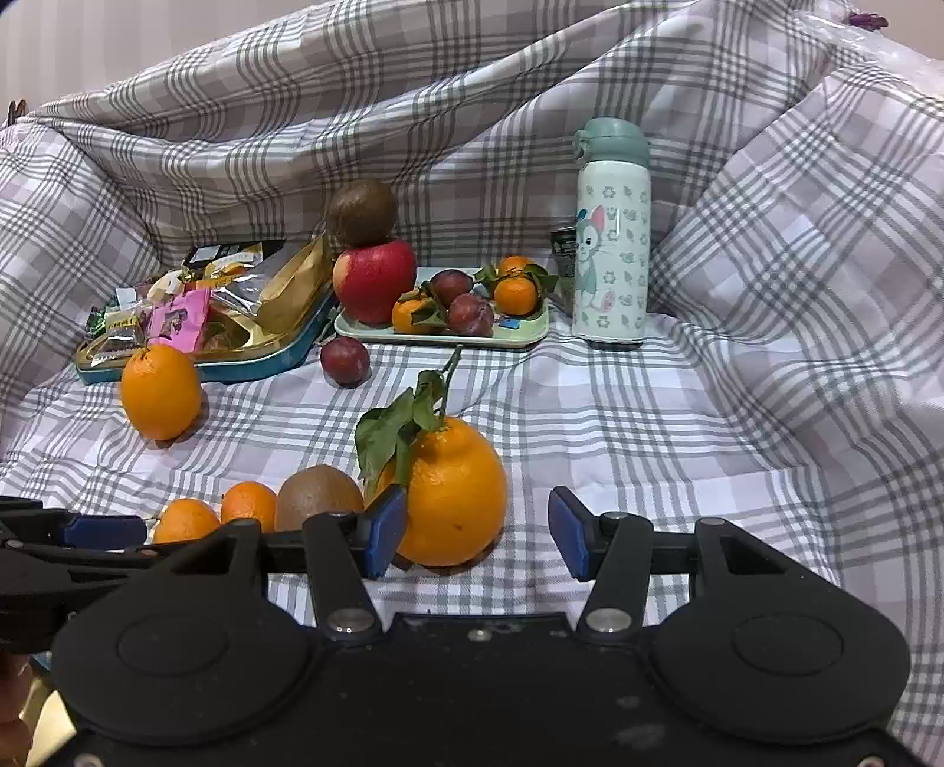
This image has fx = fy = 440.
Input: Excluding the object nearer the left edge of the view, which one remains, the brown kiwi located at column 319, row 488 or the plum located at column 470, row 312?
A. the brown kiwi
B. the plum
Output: B
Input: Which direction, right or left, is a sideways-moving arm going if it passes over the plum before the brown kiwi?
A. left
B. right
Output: A
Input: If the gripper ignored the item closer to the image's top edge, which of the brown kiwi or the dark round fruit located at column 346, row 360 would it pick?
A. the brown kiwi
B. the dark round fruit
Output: A
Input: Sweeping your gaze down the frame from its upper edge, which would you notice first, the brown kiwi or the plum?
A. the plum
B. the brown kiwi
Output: A
